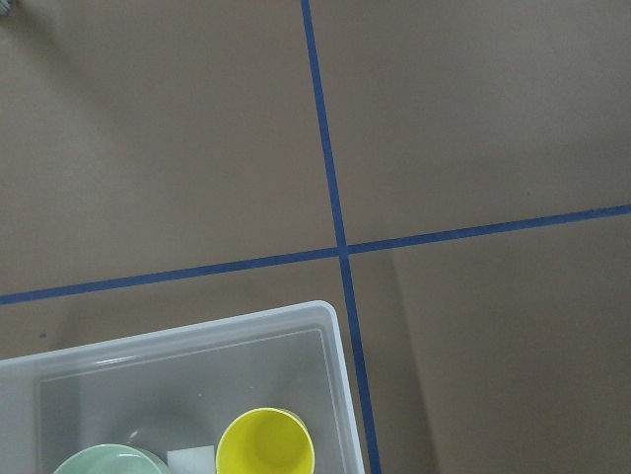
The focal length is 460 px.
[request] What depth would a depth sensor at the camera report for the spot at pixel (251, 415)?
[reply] 15.0 in
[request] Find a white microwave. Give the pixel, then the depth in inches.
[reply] This image doesn't seem to have a white microwave in it.
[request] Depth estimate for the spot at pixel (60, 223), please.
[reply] 19.7 in
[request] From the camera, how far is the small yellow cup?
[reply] 17.2 in
